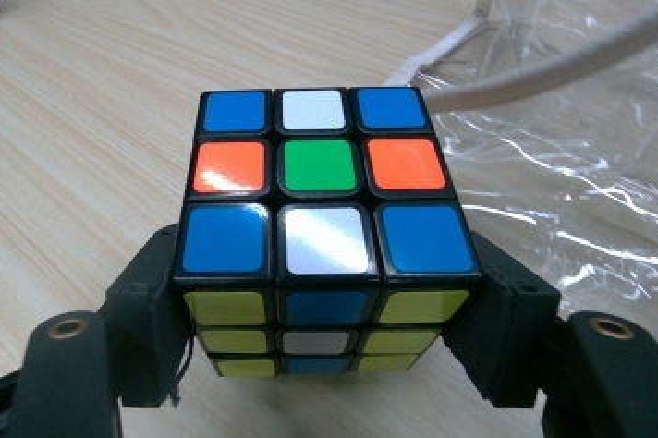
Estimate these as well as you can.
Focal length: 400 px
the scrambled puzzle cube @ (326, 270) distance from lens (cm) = 6.7
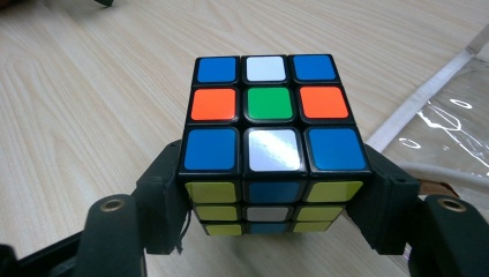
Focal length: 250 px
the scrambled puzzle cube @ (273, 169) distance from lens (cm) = 6.8
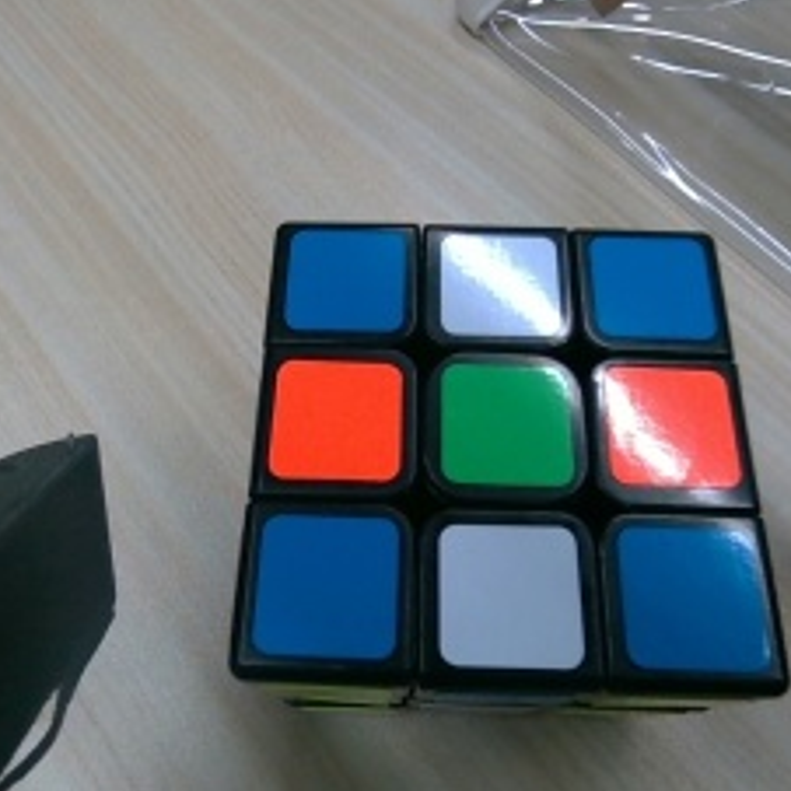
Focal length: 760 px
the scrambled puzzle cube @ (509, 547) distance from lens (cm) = 8.0
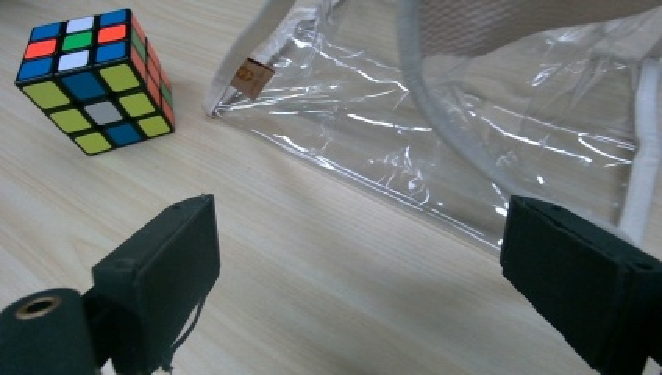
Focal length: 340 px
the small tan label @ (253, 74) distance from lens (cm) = 20.4
